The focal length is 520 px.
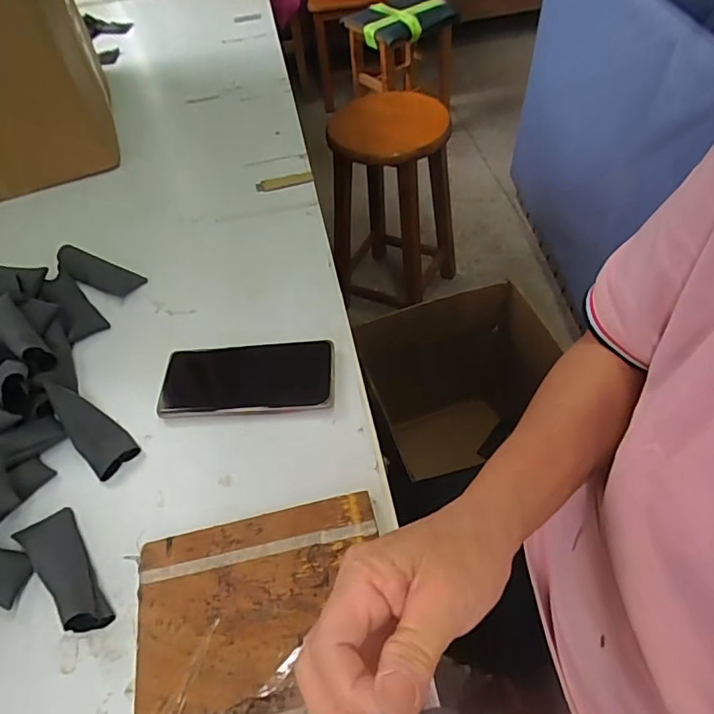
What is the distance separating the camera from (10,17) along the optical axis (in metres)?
0.587

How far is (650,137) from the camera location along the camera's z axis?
1.507 meters

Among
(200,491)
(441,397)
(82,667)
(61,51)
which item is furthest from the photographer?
(441,397)

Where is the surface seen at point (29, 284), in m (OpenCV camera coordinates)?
(-0.361, -0.080, 0.575)

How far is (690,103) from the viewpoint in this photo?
1.444m

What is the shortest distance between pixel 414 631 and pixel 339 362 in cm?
31.7

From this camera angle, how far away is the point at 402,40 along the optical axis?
5.587 feet

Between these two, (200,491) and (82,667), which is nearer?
(82,667)

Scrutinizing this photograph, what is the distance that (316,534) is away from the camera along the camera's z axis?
393 millimetres

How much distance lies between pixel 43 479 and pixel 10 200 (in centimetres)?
47.4

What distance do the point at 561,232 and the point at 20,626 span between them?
1.707 meters

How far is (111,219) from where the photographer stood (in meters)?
0.767

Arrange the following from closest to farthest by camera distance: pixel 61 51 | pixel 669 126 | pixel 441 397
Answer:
1. pixel 61 51
2. pixel 441 397
3. pixel 669 126

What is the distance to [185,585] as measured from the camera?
0.378 meters

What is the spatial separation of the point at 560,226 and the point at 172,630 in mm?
1678

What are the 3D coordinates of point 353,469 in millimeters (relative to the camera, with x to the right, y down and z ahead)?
(-3, 94, 437)

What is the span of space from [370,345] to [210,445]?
0.650 metres

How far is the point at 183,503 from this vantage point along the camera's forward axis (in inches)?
16.94

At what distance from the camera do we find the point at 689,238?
26.5cm

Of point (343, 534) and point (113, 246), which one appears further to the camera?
point (113, 246)

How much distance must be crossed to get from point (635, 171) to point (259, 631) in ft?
5.557

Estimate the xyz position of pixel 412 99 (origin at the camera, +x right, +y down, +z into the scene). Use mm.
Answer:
(134, -619, 1252)

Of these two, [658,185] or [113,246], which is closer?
[113,246]
